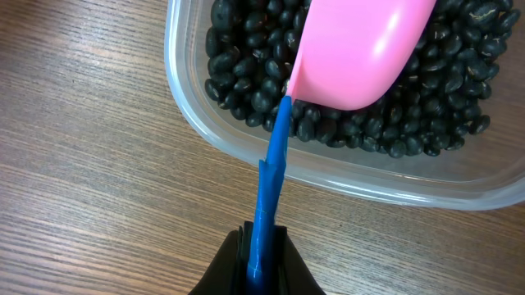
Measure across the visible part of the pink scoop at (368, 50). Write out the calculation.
True span ≈ 4.3 cm
Edges: (303, 32), (406, 61)
Span in pixels = √((406 - 303)² + (61 - 32)²) = 107 px
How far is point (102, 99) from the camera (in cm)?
17.3
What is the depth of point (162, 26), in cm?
16.3
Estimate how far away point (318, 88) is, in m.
0.111
